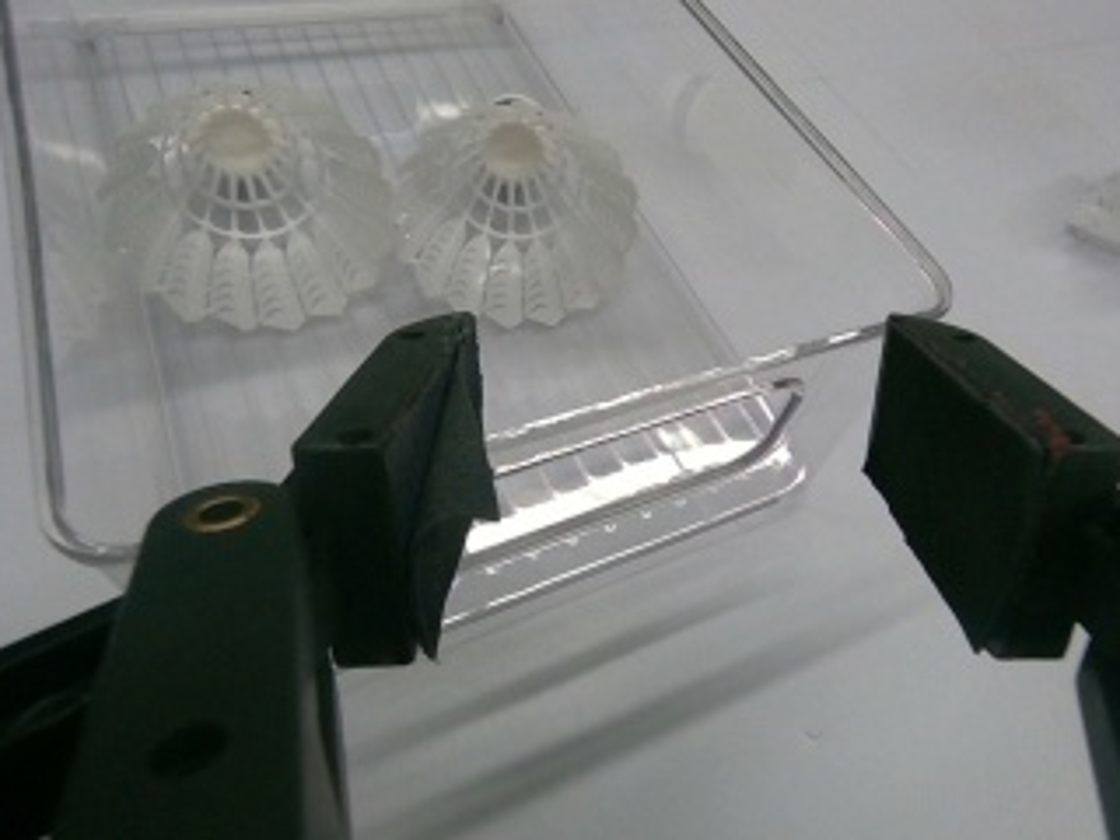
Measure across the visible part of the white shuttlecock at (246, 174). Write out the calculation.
Real size ≈ 7.1 cm
Opposite edges: (246, 85), (246, 330)
Size in pixels = 330 - 85 = 245 px
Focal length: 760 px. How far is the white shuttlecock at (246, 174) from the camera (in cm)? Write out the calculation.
Depth = focal length × real size / size in pixels = 760 × 7.1 / 245 = 22.0 cm
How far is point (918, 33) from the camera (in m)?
0.384
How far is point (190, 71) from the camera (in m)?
0.262
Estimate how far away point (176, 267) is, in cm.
20.4
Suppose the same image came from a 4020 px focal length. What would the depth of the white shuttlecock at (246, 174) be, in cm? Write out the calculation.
Depth = focal length × real size / size in pixels = 4020 × 7.1 / 245 = 116.5 cm
